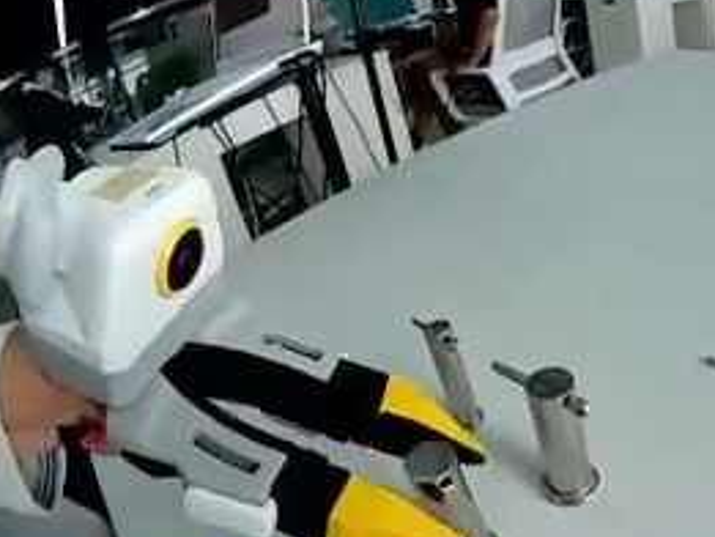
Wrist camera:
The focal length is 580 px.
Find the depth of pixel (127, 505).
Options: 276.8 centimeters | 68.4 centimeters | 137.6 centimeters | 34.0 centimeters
34.0 centimeters
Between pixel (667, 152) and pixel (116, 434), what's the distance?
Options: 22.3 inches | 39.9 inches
22.3 inches
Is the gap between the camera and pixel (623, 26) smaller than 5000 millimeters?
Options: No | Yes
Yes
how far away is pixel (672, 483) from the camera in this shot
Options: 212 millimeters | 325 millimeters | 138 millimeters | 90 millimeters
212 millimeters
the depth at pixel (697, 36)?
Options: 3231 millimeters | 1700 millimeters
3231 millimeters
